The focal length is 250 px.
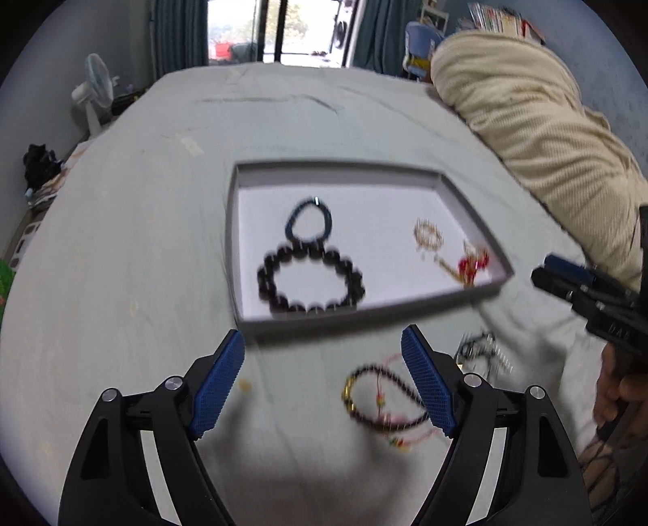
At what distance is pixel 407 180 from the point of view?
0.324 metres

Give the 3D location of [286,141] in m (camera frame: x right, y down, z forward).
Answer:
(-0.060, -0.201, 0.356)

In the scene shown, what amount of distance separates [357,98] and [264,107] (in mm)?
285

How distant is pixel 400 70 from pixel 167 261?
2.400m

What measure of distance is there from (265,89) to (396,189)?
1.558 ft

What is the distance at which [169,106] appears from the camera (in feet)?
1.377

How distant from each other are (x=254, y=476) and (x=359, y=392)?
9.8cm

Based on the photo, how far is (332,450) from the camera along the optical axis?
5.37 inches

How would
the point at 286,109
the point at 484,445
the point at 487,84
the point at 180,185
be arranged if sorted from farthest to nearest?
the point at 487,84 → the point at 286,109 → the point at 180,185 → the point at 484,445

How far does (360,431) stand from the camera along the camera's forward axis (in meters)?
0.147

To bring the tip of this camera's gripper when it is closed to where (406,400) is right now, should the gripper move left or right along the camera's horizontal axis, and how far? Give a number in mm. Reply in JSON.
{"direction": "right", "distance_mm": 63}

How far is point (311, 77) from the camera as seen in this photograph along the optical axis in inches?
25.32

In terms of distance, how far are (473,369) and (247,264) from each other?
0.227 m

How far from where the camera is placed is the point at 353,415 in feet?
0.506

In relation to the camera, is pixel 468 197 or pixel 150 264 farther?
pixel 468 197

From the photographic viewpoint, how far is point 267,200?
266mm

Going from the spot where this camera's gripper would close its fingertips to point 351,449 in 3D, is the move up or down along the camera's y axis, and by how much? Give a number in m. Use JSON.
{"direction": "down", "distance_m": 0.091}

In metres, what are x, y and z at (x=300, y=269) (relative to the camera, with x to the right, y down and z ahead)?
(-0.021, 0.001, 0.219)

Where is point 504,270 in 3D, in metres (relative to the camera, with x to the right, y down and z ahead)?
(0.215, 0.003, 0.240)

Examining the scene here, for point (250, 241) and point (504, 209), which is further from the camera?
point (504, 209)

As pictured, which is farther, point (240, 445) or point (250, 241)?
point (250, 241)

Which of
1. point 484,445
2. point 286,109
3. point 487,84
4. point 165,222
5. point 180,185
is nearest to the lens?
point 484,445

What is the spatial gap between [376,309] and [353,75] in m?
0.898

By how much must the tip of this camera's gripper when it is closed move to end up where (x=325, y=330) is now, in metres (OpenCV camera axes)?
(0.001, 0.013, 0.058)

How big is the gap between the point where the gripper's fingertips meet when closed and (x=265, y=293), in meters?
0.075

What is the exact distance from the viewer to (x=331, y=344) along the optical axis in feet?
0.604

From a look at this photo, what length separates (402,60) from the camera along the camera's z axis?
1551 millimetres
